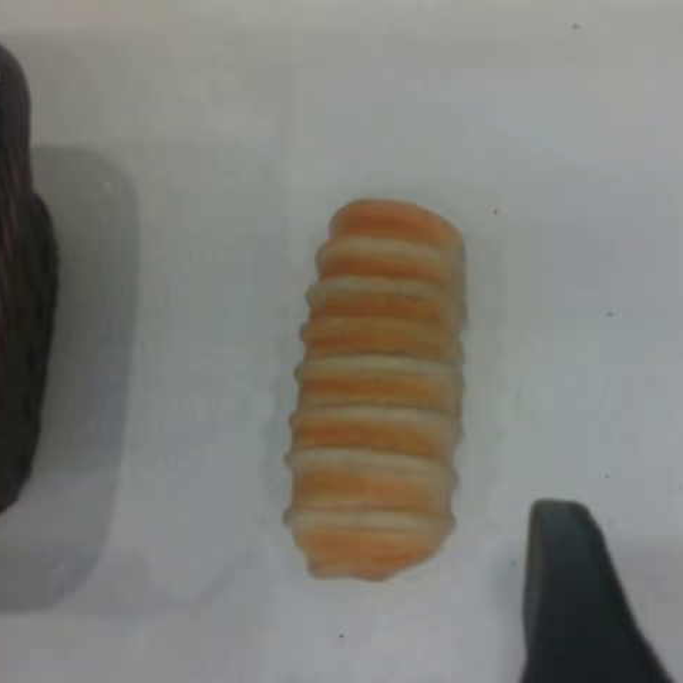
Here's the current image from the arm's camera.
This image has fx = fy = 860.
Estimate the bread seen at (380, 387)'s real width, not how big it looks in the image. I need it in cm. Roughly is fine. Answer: 6
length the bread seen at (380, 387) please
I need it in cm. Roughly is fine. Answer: 14
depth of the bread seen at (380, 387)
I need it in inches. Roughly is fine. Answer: 12
